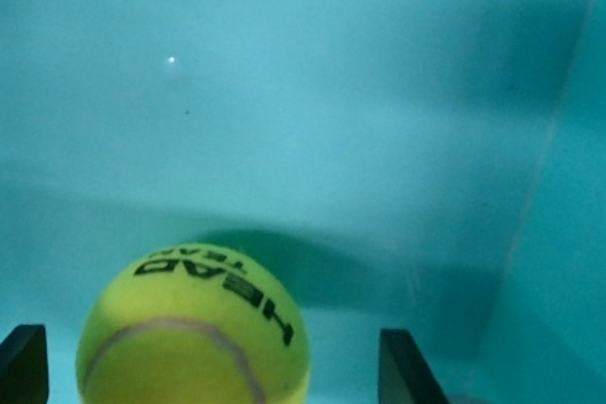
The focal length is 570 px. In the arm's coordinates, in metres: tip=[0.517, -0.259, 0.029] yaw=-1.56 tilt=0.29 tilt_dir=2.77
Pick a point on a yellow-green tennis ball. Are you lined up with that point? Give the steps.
Yellow-green tennis ball: at (195, 353)
Spot straight below the gripper: (218, 341)
Gap right in the picture ≈ -0.002 m
Gap up in the picture ≈ 0.014 m, ignoring height (the point only appears below the landing spot because of the viewpoint)
Picture right, in the arm's axes = (cos(yaw), sin(yaw)) = (cos(-1.56), sin(-1.56)) = (0.011, -1.000)
Picture up, in the arm's axes = (-sin(yaw), cos(yaw)) = (1.000, 0.011)
Move = gap right * picture right + gap up * picture up = -0.002 * (0.011, -1.000) + 0.014 * (1.000, 0.011) = (0.014, 0.002) m
Goal = tip + move = (0.517, -0.259) + (0.014, 0.002) = (0.531, -0.257) m
Distance to move = sqrt(0.014^2 + 0.002^2) = 0.014 m
Lined up (within 0.02 m)? 0.014 < 0.02, so yes
